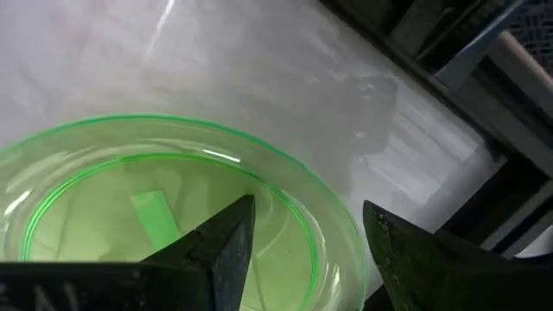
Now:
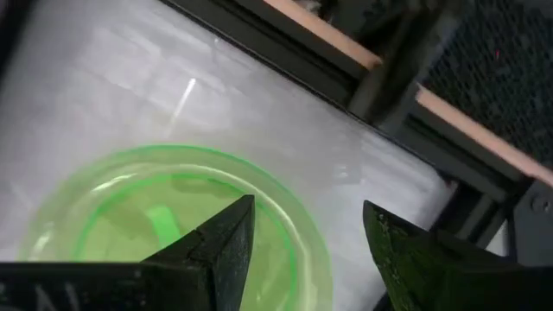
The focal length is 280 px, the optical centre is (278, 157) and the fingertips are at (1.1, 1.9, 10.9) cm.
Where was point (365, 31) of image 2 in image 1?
out of view
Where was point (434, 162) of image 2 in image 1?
[489, 128]
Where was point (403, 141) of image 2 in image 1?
[458, 97]
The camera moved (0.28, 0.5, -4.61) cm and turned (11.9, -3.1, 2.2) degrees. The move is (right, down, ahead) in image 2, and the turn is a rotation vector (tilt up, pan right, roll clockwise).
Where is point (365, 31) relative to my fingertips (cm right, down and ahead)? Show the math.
Match in image 1: out of view, so can't triangulate
Depth by eye ≈ 12.6 cm
Right of the camera = (x - centre x) × depth / focal length = (365 - 278) × 12.6 / 280 = 3.9 cm
Down from the camera = (y - centre y) × depth / focal length = (31 - 157) × 12.6 / 280 = -5.7 cm
Offset = (right, down, depth) - fingertips = (3.9, -5.7, 12.6) - (1.1, 1.9, 10.9) = (2.8, -7.6, 1.7) cm
If I closed now, would that point be between the fingertips? no
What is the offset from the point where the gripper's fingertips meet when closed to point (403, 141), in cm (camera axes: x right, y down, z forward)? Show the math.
Match in image 1: (458, 97)
Lens distortion: small
With the camera's turn undone = (458, 97) rotated by (-11.9, 3.1, -2.2) degrees = (474, 148)
Parallax in x = 474 - 403 = 71 px
Pixels from centre = 474 - 278 = 196 px
Depth = (focal length × move right - pixels from centre × move ahead) / parallax = (280 × 0.28 - 196 × (-4.61)) / 71 = (78.4 - (-903.56)) / 71 = 981.96 / 71 = 13.8 cm
Right of the camera = (x - centre x) × depth / focal length = (403 - 278) × 13.8 / 280 = 6.2 cm
Down from the camera = (y - centre y) × depth / focal length = (141 - 157) × 13.8 / 280 = -0.8 cm
Offset = (right, down, depth) - fingertips = (6.2, -0.8, 13.8) - (1.1, 1.9, 10.9) = (5.1, -2.7, 2.9) cm
If I closed now, would that point be between the fingertips? no
